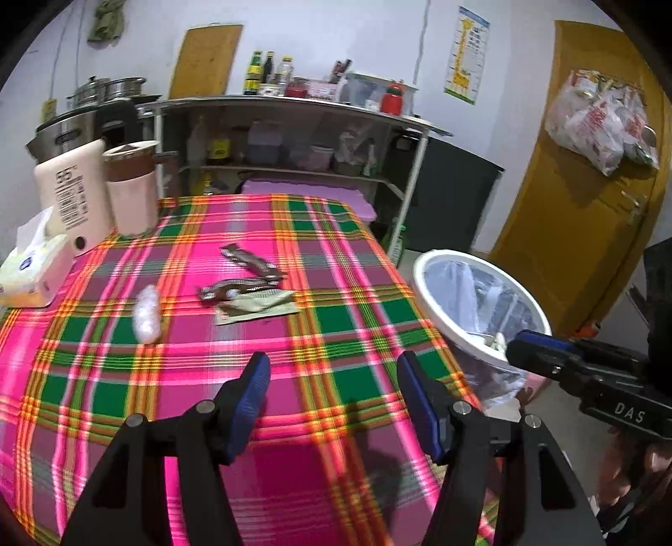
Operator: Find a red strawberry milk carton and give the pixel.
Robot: Not in this picture
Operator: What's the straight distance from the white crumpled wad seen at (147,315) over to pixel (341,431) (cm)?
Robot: Around 18.5 cm
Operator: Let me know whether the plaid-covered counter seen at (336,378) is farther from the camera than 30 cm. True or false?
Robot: False
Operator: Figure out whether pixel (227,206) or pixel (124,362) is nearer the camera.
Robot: Pixel (124,362)
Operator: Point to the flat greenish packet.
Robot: (261,309)
